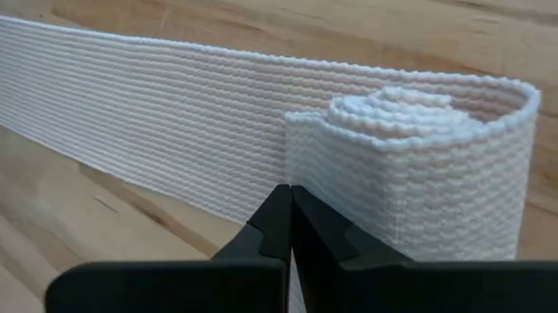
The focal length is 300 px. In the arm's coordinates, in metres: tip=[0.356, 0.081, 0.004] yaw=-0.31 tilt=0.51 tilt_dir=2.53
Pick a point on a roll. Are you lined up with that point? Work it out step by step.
Roll: at (418, 182)
Where the gripper would land: (304, 186)
Error right in the picture ≈ 0.040 m
Error up in the picture ≈ 0.013 m
Picture right, in the arm's axes = (cos(yaw), sin(yaw)) = (cos(-0.31), sin(-0.31)) = (0.952, -0.305)
Picture up, in the arm's axes = (-sin(yaw), cos(yaw)) = (0.305, 0.952)
Move = error right · picture right + error up · picture up = 0.040 · (0.952, -0.305) + 0.013 · (0.305, 0.952) = (0.042, 0.000) m
Goal = tip + move = (0.356, 0.081) + (0.042, 0.000) = (0.398, 0.081) m
Distance to move = √(0.042² + 0.000²) = 0.042 m
Lined up (within 0.02 m)? 0.042 ≥ 0.02, so no
